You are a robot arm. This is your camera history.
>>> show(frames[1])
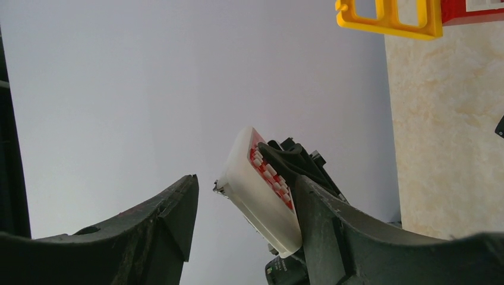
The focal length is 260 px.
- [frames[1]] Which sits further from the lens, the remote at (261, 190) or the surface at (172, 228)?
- The remote at (261, 190) is more distant.
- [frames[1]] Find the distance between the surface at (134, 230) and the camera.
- 71 millimeters or so.
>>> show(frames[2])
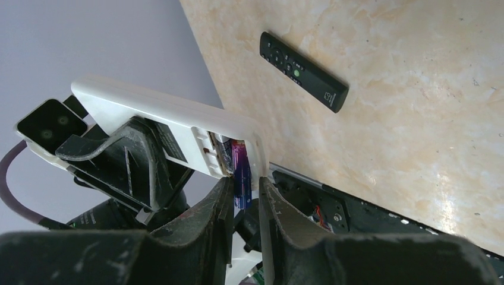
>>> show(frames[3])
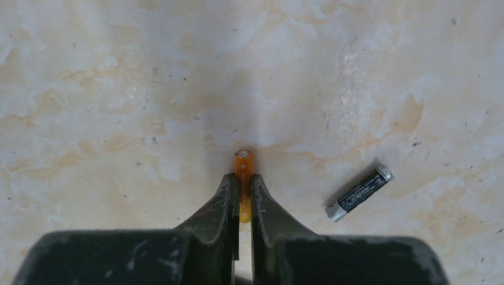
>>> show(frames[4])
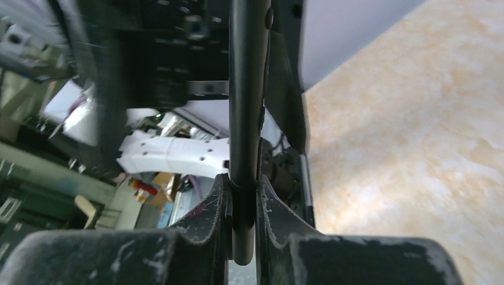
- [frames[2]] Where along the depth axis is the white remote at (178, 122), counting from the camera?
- Depth: 131 millimeters.
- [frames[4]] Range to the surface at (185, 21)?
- Approximately 159 millimeters.
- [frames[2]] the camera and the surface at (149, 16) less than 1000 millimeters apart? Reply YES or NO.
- YES
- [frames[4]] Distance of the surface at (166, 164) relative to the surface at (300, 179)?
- Best guess: 246 millimeters.
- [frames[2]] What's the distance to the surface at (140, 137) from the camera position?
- I'd say 143 millimeters.
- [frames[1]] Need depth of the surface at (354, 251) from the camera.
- 64 millimeters.
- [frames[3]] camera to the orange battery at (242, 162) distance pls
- That's 141 millimeters.
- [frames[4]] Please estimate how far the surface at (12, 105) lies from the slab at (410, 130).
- ~4248 millimeters
